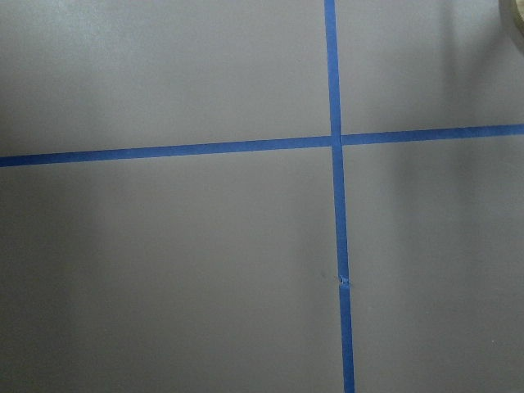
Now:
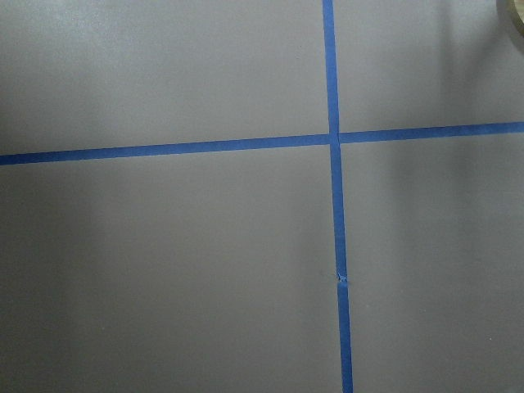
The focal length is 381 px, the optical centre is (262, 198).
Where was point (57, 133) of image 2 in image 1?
[59, 135]
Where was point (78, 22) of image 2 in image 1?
[79, 23]
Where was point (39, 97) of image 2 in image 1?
[41, 99]
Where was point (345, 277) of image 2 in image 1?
[347, 279]
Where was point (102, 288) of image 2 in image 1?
[104, 290]
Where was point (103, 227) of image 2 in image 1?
[105, 229]
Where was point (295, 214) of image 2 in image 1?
[297, 215]
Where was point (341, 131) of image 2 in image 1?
[342, 133]
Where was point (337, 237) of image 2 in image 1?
[339, 238]
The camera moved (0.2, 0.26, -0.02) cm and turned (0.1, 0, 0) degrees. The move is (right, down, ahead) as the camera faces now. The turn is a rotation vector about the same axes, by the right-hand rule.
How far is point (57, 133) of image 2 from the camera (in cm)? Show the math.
Match in image 1: (59, 135)
Lens distortion: small
Corrected for the turn = (59, 135) rotated by (-0.1, 0, 0) degrees = (59, 136)
Parallax in y = 136 - 133 = 3 px, too small to triangulate
Estimated depth ≈ 37.9 cm
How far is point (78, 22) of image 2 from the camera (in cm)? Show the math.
Match in image 1: (79, 23)
Lens distortion: small
Corrected for the turn = (79, 23) rotated by (-0.1, 0, 0) degrees = (79, 24)
Parallax in y = 24 - 22 = 2 px, too small to triangulate
Estimated depth ≈ 37.7 cm
